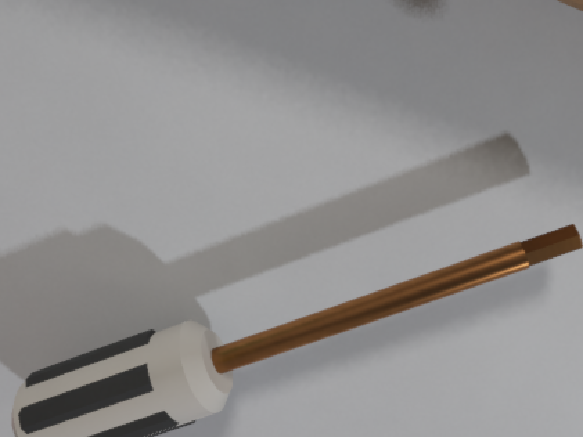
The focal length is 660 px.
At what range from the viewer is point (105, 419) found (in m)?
0.128

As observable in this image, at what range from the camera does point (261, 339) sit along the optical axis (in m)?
0.128

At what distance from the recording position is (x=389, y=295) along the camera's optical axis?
4.81 inches

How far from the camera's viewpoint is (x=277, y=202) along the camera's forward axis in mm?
130

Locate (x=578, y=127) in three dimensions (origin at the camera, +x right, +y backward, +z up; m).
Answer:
(0.053, -0.120, 0.017)

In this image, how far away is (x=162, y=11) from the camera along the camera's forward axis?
0.387ft

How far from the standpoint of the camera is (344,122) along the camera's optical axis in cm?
12.3

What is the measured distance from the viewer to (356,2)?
4.52 inches

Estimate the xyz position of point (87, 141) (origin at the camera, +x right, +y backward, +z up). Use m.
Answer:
(-0.038, -0.128, 0.014)

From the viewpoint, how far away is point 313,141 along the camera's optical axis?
125 millimetres
